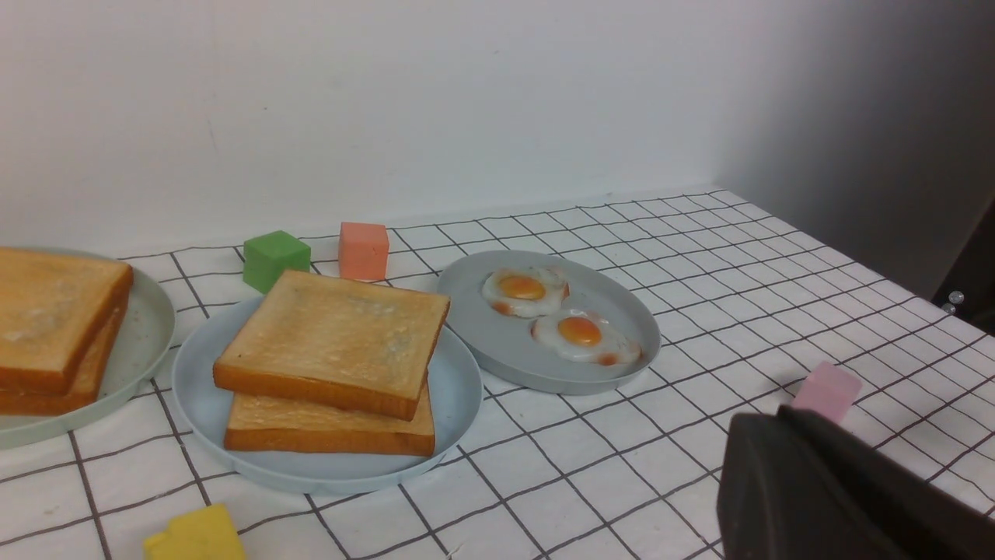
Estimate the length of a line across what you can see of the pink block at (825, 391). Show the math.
True size ≈ 4.0 cm
Opposite edges: (804, 381), (851, 405)
Size in the image = √((851 − 804)² + (405 − 381)²) = 53 px
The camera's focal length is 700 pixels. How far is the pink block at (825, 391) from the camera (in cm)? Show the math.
Depth = focal length × true size ÷ size in the image = 700 × 4.0 ÷ 53 = 52.8 cm
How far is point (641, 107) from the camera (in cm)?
83.5
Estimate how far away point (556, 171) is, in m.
0.802
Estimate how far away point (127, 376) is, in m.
0.436
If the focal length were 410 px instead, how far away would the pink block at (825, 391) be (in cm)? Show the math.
Depth = focal length × true size ÷ size in the image = 410 × 4.0 ÷ 53 = 30.9 cm
